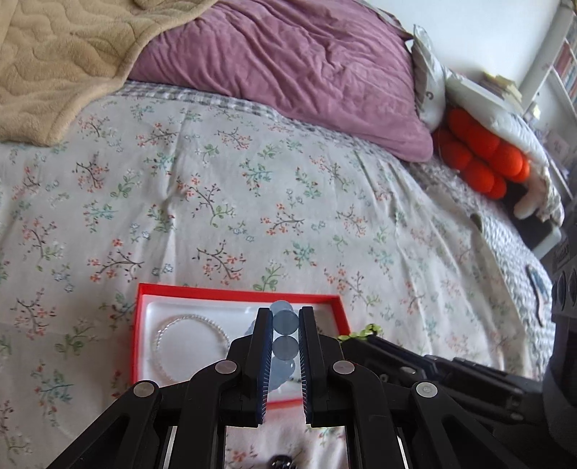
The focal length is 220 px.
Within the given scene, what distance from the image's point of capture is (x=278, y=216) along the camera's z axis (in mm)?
348

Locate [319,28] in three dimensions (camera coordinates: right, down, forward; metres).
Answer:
(0.076, -0.534, 0.495)

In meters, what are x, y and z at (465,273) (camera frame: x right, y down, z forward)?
(0.341, 0.060, 0.424)

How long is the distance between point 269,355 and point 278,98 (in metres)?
0.555

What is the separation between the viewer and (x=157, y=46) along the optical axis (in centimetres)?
39.1

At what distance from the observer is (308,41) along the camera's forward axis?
1.629ft

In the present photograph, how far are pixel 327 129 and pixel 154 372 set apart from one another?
0.581 metres

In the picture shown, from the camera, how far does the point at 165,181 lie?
0.304 metres

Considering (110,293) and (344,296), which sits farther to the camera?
(344,296)

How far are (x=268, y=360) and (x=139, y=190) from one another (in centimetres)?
29.4

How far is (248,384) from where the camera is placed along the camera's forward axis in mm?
73

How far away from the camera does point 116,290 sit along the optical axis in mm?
210

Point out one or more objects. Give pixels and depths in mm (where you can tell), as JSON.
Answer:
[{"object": "purple quilt", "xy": [296, 69], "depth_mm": 496}, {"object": "orange cushion", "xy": [483, 152], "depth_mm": 620}, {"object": "clear bead bracelet", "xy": [191, 343]}, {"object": "green beads", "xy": [364, 333]}]

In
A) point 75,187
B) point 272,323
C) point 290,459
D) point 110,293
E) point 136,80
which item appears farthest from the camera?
point 136,80

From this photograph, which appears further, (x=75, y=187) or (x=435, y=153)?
(x=435, y=153)

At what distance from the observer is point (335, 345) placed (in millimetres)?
93

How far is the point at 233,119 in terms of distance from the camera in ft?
1.311

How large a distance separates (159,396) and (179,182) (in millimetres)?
291
